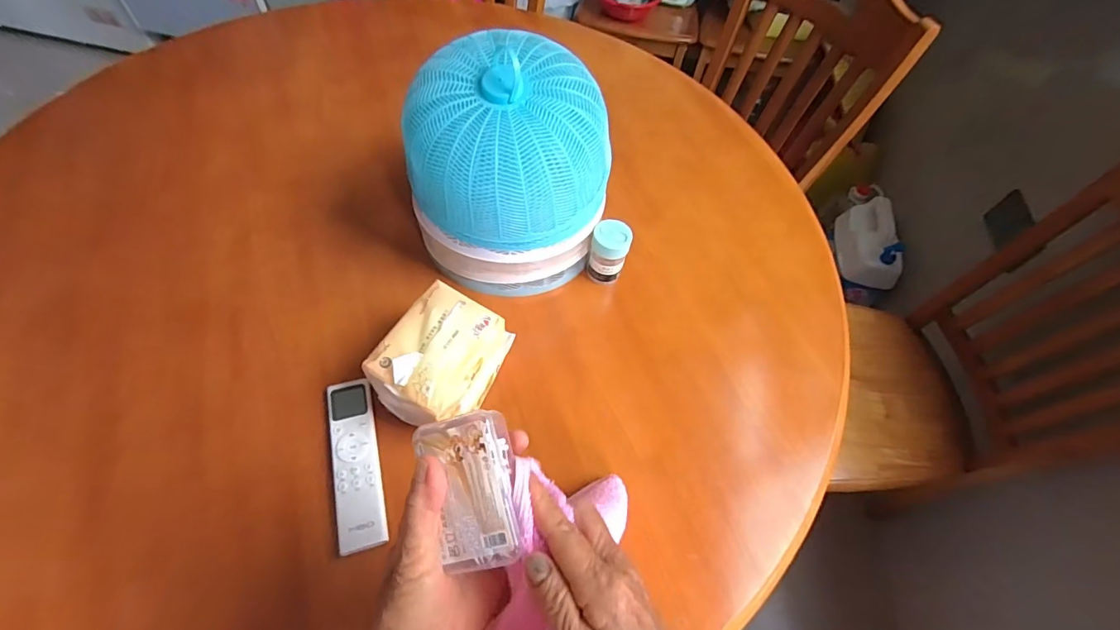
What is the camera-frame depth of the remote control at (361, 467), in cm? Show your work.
Edges: (347, 382), (364, 551)
True span across the view ≈ 17.7 cm
Apparent span = sqrt((364 - 347)^2 + (551 - 382)^2) = 170 px
Focal length ≈ 490 px
Depth = focal length * true span / apparent span = 490 * 17.7 / 170 = 51.0 cm
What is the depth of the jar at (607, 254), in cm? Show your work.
Edges: (616, 219), (601, 282)
True span across the view ≈ 8.5 cm
Apparent span = sqrt((616 - 601)^2 + (282 - 219)^2) = 65 px
Depth = focal length * true span / apparent span = 490 * 8.5 / 65 = 64.1 cm
